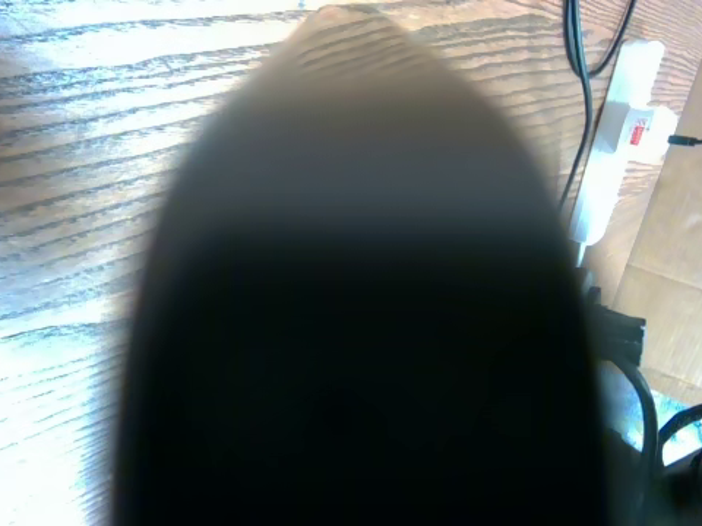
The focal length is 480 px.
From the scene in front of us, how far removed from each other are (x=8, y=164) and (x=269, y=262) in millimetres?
93

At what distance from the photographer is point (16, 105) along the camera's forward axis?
0.129 meters

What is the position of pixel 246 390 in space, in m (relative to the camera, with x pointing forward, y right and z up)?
(0.189, -0.042, -0.051)

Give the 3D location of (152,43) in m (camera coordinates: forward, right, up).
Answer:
(0.148, -0.062, 0.069)

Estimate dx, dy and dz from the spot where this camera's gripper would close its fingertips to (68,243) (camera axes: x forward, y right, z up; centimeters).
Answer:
(5.6, -8.9, 4.0)

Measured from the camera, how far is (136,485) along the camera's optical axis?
19.6cm

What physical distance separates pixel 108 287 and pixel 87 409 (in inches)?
1.95

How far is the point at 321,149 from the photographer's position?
20.9cm

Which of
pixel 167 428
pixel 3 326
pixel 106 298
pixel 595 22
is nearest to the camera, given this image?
pixel 3 326

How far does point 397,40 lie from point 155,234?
0.144m

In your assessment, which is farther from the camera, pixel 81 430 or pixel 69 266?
pixel 81 430

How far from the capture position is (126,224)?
16.2 cm

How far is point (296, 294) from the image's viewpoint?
19.8 centimetres

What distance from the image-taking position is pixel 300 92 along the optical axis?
0.645 ft

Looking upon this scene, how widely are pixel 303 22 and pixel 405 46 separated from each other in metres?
0.066

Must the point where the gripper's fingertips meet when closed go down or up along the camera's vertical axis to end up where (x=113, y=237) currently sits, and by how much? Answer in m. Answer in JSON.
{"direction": "up", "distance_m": 0.043}

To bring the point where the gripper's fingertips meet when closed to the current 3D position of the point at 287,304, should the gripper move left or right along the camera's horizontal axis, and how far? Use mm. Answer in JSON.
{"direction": "left", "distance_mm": 24}

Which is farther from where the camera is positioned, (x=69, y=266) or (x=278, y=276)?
(x=278, y=276)

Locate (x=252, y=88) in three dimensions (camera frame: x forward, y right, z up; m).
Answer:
(0.180, -0.037, 0.066)

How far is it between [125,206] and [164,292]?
0.122 feet

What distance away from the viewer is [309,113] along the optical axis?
0.202 m

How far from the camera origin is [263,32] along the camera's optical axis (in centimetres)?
17.5

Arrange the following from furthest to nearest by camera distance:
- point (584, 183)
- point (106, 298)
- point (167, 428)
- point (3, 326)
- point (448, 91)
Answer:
point (584, 183) > point (448, 91) > point (167, 428) > point (106, 298) > point (3, 326)

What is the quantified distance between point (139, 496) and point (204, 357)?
0.069 m

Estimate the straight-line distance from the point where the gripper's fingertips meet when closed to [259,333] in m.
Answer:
0.102

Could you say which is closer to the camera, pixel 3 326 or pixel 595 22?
pixel 3 326

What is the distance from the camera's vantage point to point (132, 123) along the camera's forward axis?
15.3cm
